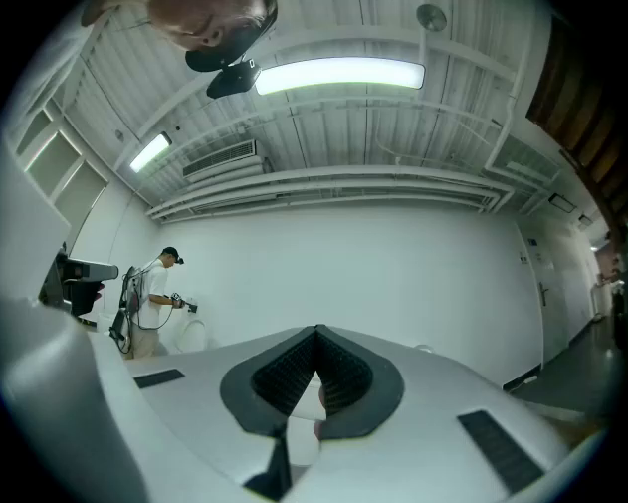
Prompt: From the camera, how far is point (x=242, y=337)?
A. 4 feet
B. 8 feet
Response: A.

Prompt: Give me the range from the camera to point (x=453, y=269).
A. 3 feet
B. 2 feet
C. 4 feet
D. 6 feet
Response: C.

Prompt: how far away is point (x=368, y=329) from the camera in this shot
A. 4 feet
B. 1 foot
C. 2 feet
Response: A.

Prompt: Of point (x=413, y=194) and point (x=380, y=301), which sits deeper in the scene?
A. point (x=380, y=301)
B. point (x=413, y=194)
Response: B.

Prompt: How far back from the lens is point (x=343, y=311)?
A. 31 feet
B. 16 feet
C. 8 feet
D. 4 feet
Response: D.

